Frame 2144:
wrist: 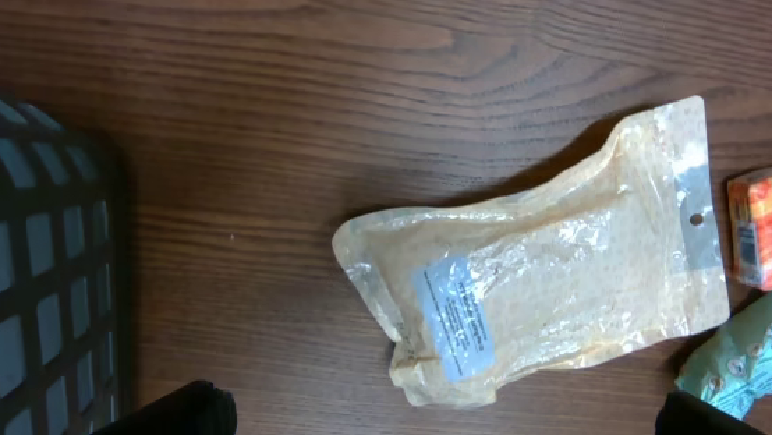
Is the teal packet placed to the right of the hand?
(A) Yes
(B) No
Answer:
(A) Yes
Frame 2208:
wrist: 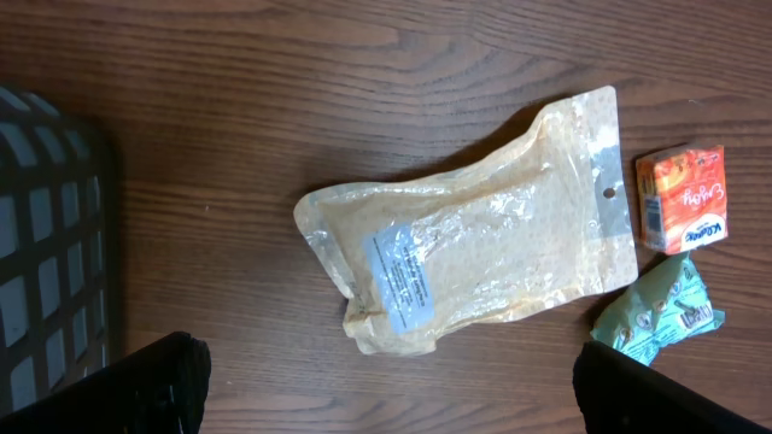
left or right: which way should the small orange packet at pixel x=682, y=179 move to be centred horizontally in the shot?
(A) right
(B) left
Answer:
(B) left
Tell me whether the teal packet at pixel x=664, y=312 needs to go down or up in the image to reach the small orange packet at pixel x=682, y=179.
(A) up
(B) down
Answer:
(A) up
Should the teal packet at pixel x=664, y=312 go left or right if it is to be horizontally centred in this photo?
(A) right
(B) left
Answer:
(B) left
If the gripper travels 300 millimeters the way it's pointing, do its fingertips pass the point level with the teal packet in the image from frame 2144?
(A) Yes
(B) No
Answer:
(A) Yes
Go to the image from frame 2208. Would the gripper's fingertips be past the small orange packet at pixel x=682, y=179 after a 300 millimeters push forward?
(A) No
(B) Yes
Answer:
(B) Yes
